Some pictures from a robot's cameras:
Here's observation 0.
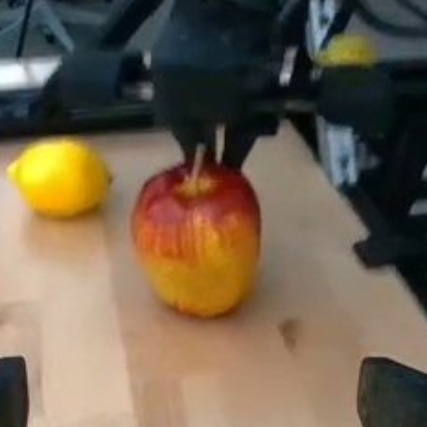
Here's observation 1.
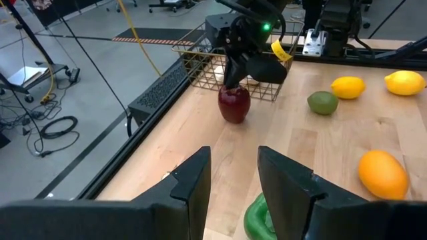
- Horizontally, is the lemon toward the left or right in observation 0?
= left
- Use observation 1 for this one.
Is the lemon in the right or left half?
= right
